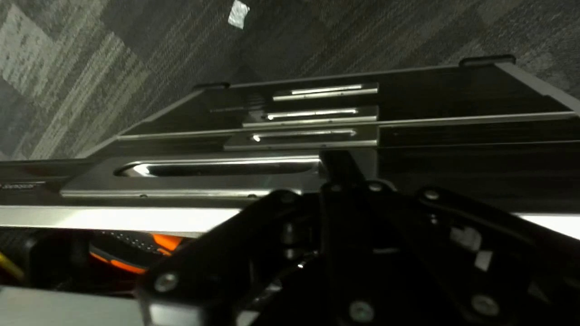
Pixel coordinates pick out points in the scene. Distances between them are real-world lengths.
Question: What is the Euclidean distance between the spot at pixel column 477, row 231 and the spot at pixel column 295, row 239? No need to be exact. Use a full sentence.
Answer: Between the spot at pixel column 477, row 231 and the spot at pixel column 295, row 239, the distance is 0.06 m.

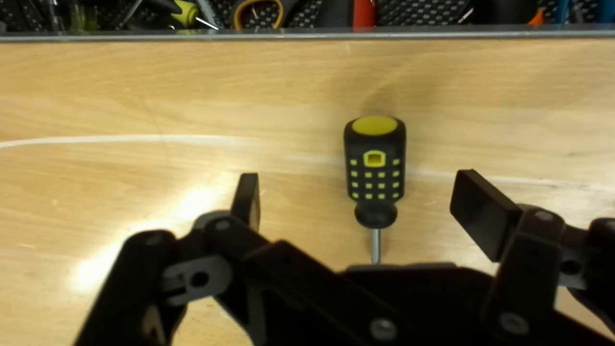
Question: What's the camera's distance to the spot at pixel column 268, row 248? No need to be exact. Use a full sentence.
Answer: The spot at pixel column 268, row 248 lies at roughly 0.09 m from the camera.

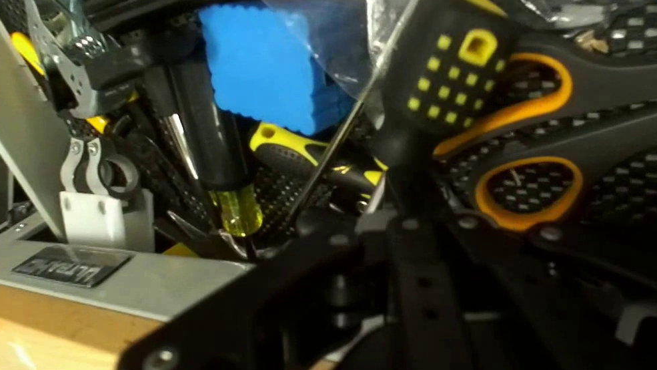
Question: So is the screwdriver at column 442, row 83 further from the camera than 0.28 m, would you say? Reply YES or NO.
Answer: NO

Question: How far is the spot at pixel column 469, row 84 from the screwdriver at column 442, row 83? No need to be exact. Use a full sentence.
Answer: In the real scene, the spot at pixel column 469, row 84 and the screwdriver at column 442, row 83 are separated by 0.01 m, point to point.

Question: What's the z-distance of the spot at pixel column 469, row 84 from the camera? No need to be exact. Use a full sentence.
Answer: From the lens, the spot at pixel column 469, row 84 is about 0.16 m away.

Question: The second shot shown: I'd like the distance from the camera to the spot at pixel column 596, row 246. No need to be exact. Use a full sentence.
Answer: In camera coordinates, the spot at pixel column 596, row 246 has a depth of 0.11 m.

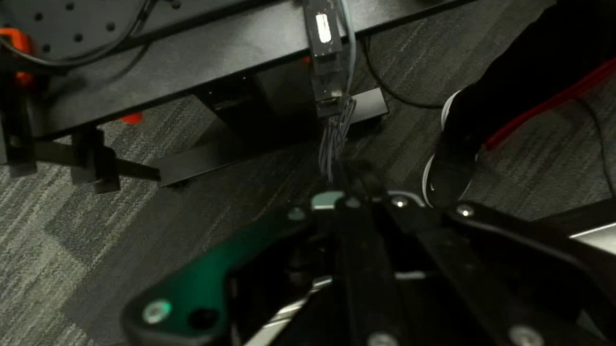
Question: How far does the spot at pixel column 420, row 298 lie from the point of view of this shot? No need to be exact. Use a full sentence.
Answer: From where the picture was taken, the spot at pixel column 420, row 298 is about 0.07 m away.

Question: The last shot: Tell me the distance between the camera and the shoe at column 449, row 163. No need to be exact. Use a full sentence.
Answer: The image puts the shoe at column 449, row 163 at a depth of 0.99 m.

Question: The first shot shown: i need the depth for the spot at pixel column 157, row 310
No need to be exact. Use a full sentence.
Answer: The range from the camera to the spot at pixel column 157, row 310 is 0.07 m.

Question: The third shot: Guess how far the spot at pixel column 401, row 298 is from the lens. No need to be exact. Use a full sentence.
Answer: Along the camera's viewing axis, the spot at pixel column 401, row 298 is 0.09 m out.

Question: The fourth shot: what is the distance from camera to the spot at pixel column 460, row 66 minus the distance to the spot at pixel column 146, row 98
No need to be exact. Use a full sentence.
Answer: From the camera, the spot at pixel column 460, row 66 is more distant than the spot at pixel column 146, row 98 by 0.73 m.

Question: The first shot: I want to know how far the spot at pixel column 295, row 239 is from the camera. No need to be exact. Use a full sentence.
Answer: The camera sees the spot at pixel column 295, row 239 at a depth of 0.12 m.

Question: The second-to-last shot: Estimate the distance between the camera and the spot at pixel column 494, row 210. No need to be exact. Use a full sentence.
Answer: Relative to the camera, the spot at pixel column 494, row 210 sits at a depth of 0.22 m.

